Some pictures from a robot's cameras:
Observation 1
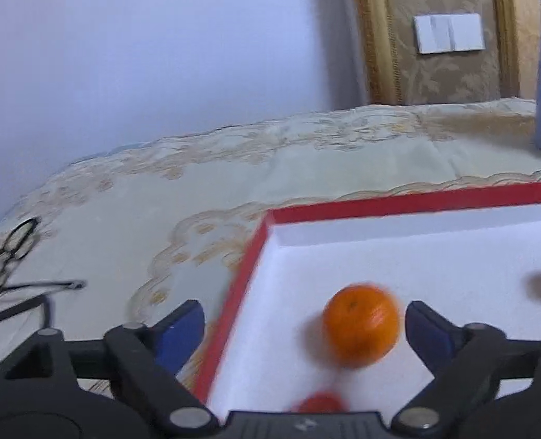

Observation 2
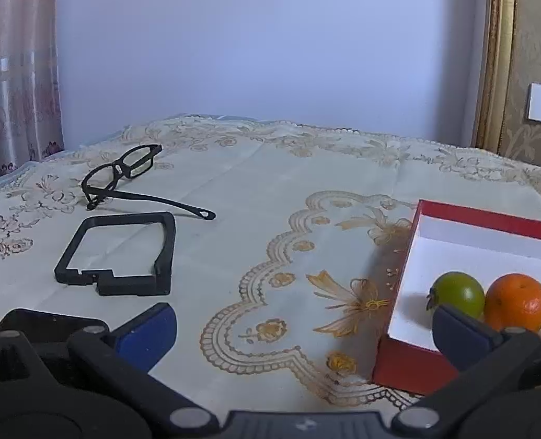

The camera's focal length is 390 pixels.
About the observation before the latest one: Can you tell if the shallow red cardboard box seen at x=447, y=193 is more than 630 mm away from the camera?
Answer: Nope.
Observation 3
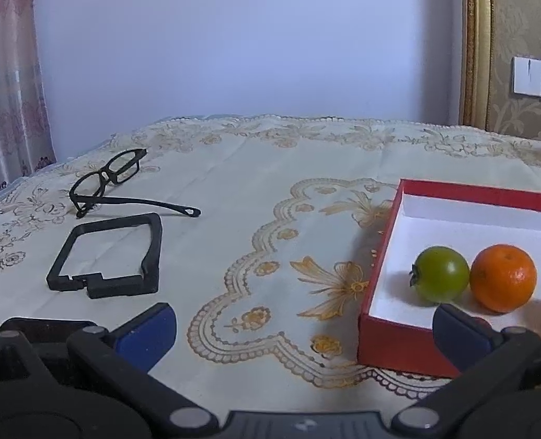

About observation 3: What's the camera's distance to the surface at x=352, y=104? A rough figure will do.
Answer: Around 943 mm.
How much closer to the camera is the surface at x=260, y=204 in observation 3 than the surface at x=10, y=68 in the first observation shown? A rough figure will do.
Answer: 469 mm.
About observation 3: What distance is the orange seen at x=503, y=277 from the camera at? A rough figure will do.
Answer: Around 194 mm.
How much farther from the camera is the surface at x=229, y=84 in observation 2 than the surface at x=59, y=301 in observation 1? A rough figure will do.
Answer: 659 mm.
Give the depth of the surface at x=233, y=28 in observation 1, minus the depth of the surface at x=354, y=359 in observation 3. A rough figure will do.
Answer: 650 mm.
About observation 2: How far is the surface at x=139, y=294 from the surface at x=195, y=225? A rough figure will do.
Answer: Around 107 mm.
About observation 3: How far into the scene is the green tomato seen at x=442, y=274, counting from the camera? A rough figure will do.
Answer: Around 209 mm.
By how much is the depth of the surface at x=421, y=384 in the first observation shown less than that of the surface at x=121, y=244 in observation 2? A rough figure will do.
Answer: 132 mm.
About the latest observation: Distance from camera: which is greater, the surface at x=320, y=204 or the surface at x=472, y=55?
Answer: The surface at x=472, y=55.
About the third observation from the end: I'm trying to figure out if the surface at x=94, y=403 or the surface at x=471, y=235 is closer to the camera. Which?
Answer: The surface at x=94, y=403.
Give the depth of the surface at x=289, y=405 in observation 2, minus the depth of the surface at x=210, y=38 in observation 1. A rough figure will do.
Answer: -678 mm.
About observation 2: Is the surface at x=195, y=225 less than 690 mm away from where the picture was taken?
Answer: Yep.
